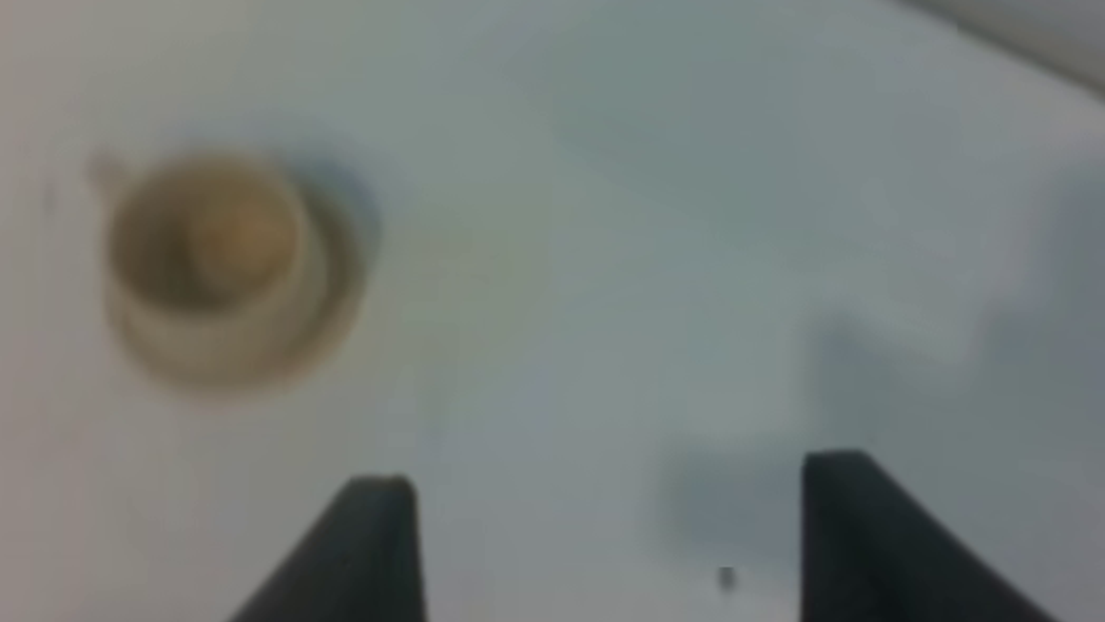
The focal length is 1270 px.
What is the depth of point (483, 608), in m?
0.340
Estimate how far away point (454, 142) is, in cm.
40.7
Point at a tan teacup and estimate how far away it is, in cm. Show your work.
Pixel: (226, 270)
Edge pixels: (138, 184), (294, 352)
Span in the image = sqrt((294 - 138)^2 + (352 - 184)^2) = 229 px
Real span: about 6.6 cm
Depth = focal length * real span / span in the image = 1270 * 6.6 / 229 = 36.6 cm
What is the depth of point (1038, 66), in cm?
43.0
